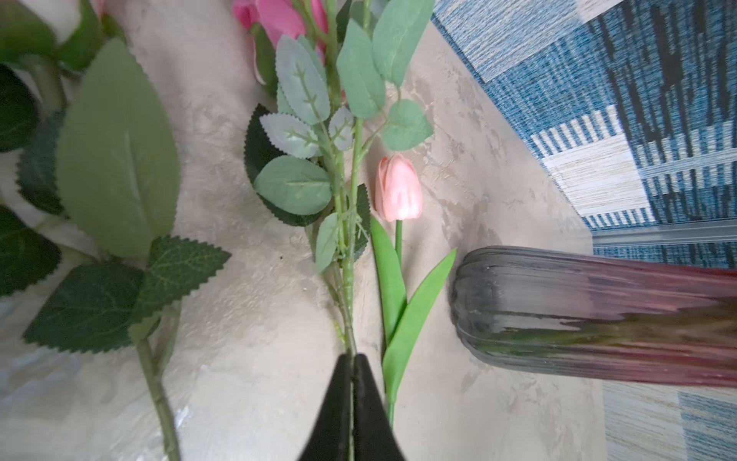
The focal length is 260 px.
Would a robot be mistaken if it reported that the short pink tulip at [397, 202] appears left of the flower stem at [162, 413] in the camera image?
yes

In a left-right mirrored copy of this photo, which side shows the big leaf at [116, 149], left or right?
right

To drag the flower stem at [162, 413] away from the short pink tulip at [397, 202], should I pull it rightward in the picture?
no

